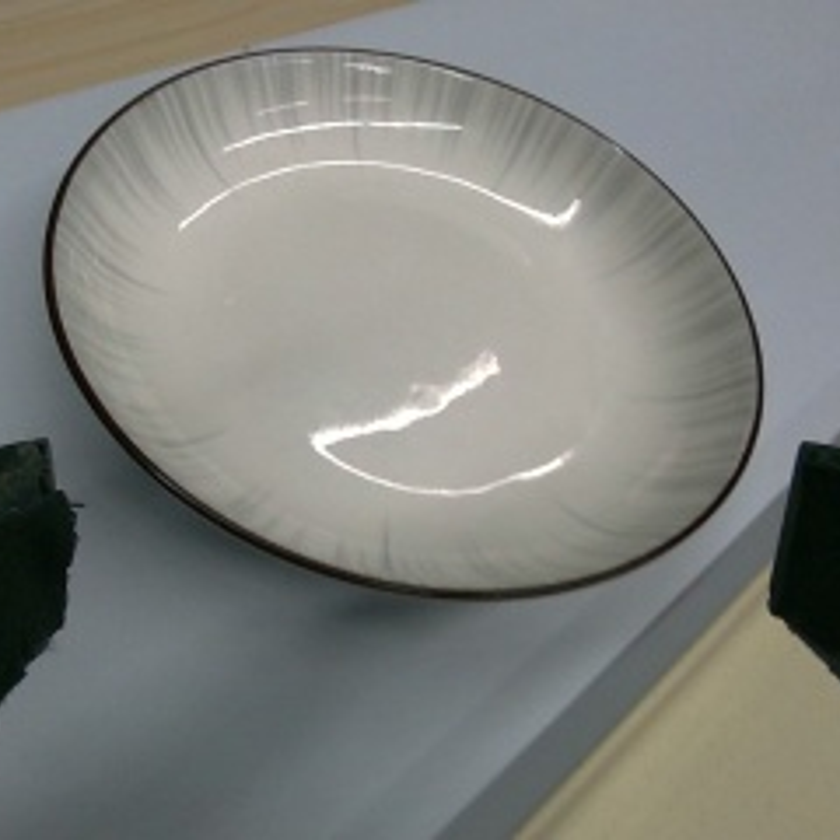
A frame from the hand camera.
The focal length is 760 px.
<question>The plate @ column 397, row 306 is how far from the camera?</question>
<answer>0.230 m</answer>
<question>What's the plate @ column 397, row 306's width?</question>
<answer>0.176 m</answer>
